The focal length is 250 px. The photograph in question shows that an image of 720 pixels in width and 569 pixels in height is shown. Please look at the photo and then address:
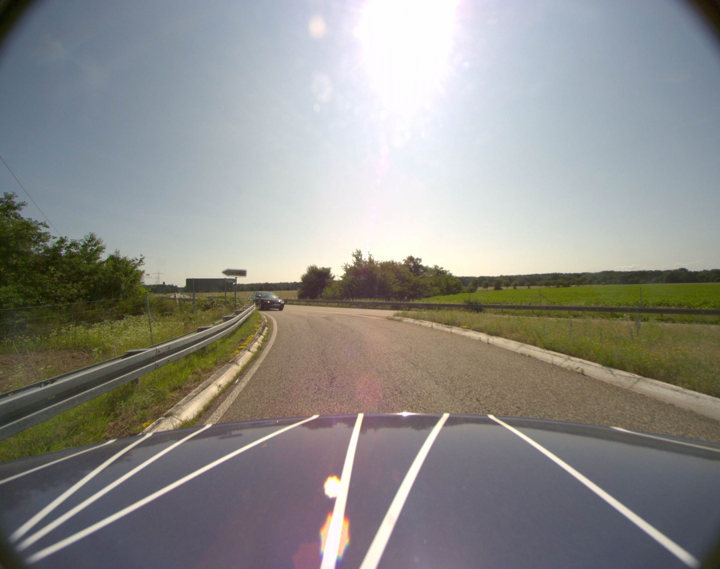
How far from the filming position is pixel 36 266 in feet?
46.0

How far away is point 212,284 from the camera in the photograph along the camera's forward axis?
15.5 metres

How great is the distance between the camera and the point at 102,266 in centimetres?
1673

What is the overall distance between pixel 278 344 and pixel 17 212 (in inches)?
690

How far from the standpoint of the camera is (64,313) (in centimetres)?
1379

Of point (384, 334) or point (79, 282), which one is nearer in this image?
point (384, 334)

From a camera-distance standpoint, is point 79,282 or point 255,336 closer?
point 255,336

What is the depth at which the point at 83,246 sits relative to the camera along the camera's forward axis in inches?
665

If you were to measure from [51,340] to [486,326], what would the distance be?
17.5m

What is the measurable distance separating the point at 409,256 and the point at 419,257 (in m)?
2.03

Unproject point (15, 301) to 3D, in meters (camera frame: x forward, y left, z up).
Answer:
(11.36, 15.53, -0.62)

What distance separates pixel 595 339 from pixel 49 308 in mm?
23887

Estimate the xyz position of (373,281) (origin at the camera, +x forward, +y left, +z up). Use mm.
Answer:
(37507, -1777, 812)

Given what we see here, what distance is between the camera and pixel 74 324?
12977mm

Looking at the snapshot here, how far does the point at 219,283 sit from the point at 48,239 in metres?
7.70

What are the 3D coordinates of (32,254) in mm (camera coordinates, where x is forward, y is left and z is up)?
(12116, 15773, 1564)

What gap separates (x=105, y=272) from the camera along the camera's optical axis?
1605 centimetres

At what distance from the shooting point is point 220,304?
18946mm

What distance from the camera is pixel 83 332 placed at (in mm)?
12524

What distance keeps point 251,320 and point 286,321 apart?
2131 mm

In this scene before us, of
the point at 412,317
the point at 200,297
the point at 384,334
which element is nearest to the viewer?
the point at 384,334

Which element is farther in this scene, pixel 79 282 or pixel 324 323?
pixel 79 282

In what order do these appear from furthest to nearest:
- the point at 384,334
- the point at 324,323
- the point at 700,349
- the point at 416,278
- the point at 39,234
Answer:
the point at 416,278, the point at 39,234, the point at 324,323, the point at 384,334, the point at 700,349
